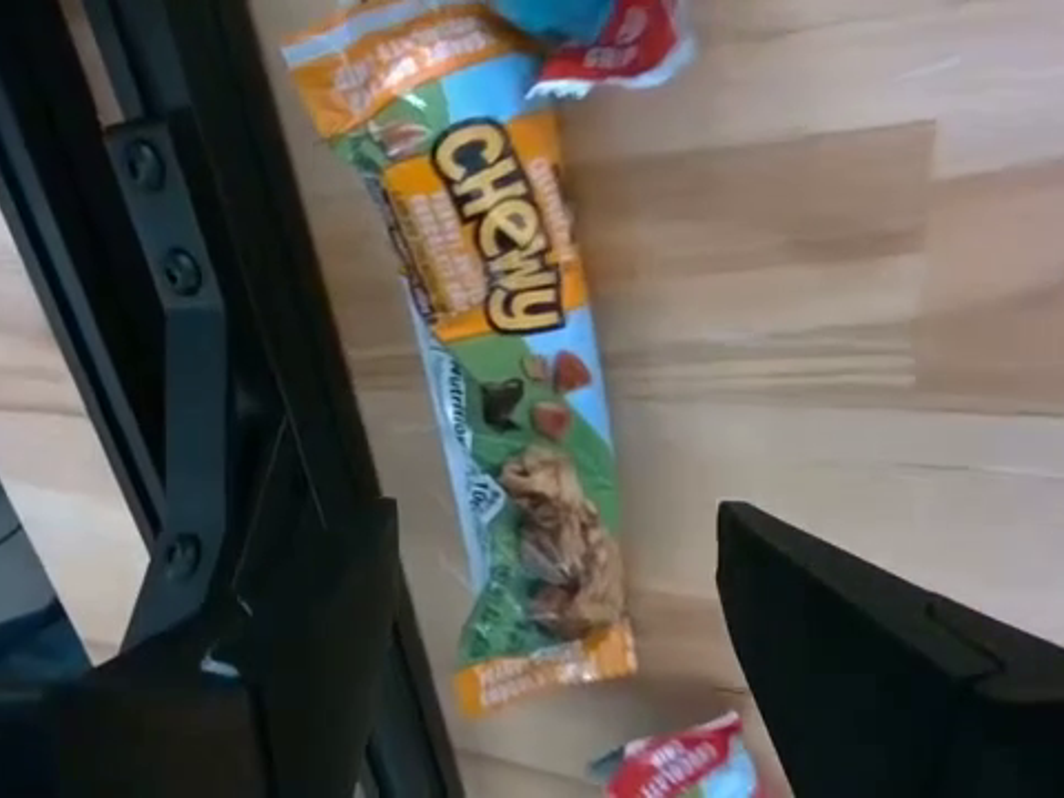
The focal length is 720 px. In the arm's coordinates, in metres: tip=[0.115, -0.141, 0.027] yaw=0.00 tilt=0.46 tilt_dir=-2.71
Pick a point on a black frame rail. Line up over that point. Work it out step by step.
Black frame rail: pixel (198, 333)
Where the gripper would land: (598, 457)
Error right in the picture ≈ -0.074 m
Error up in the picture ≈ 0.016 m
Picture right, in the arm's axes = (cos(yaw), sin(yaw)) = (cos(0.00), sin(0.00)) = (1.000, 0.000)
Picture up, in the arm's axes = (-sin(yaw), cos(yaw)) = (0.000, 1.000)
Move = error right × picture right + error up × picture up = -0.074 × (1.000, 0.000) + 0.016 × (0.000, 1.000) = (-0.074, 0.016) m
New position = tip + move = (0.115, -0.141) + (-0.074, 0.016) = (0.041, -0.125) m
Distance to move = √((-0.074)² + 0.016²) = 0.076 m
Already lined up (within 0.02 m)? 0.076 ≥ 0.02, so no
